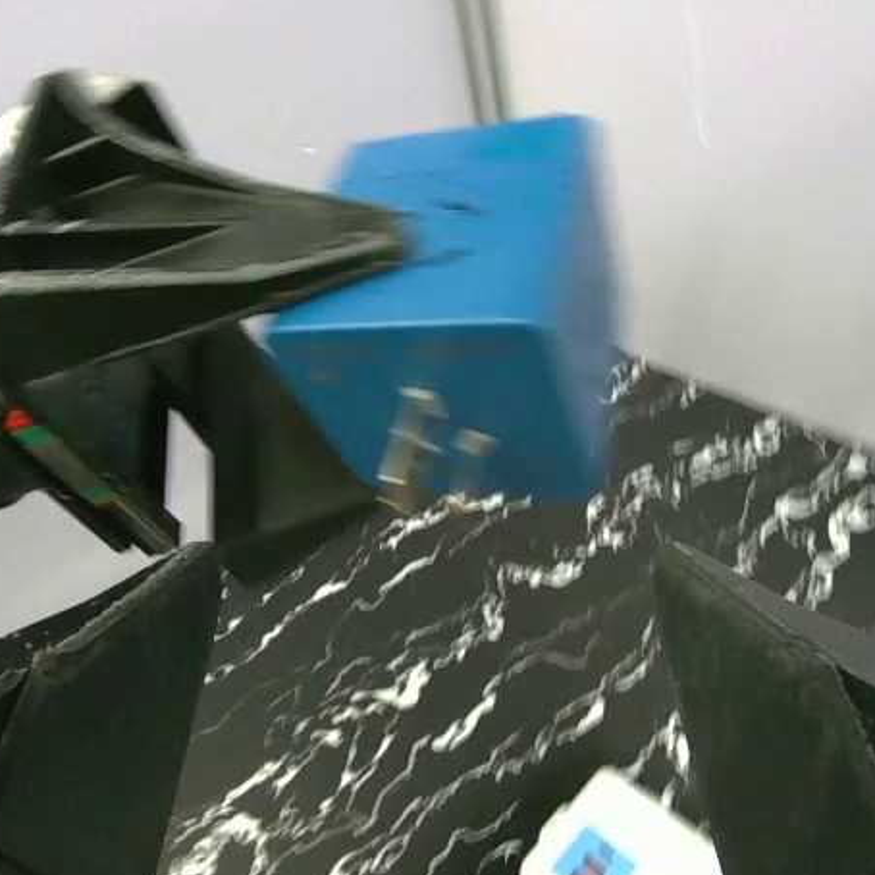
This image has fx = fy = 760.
The fingertips lie closer to one of the teal charger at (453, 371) and the white power strip: the teal charger.
